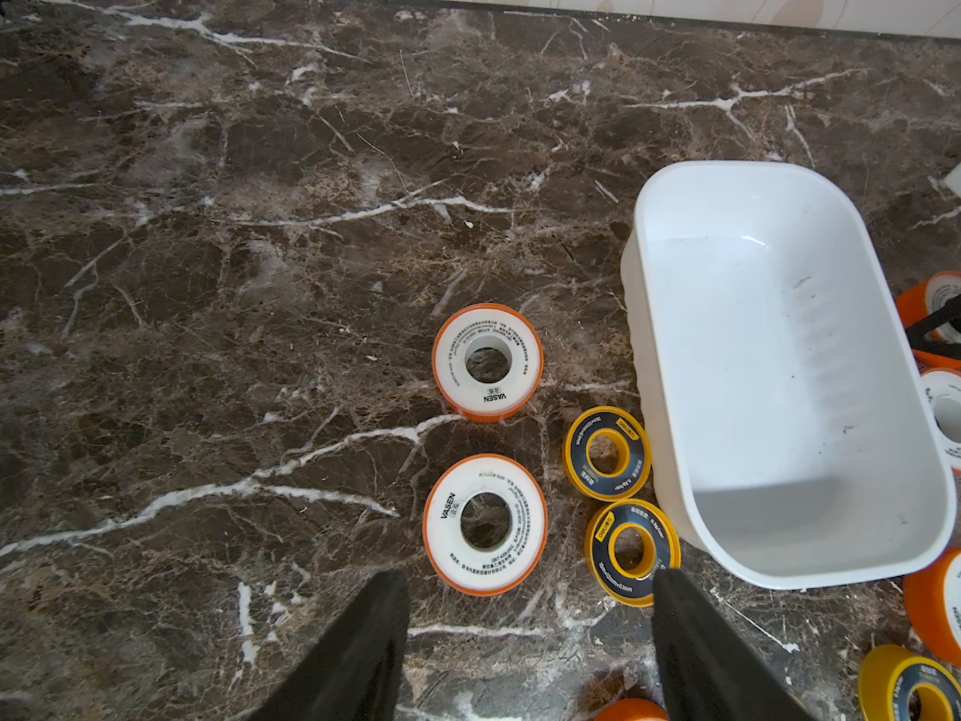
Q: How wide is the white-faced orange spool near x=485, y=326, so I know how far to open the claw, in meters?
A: 0.071 m
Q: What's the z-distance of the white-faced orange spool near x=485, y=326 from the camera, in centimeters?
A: 26.8 cm
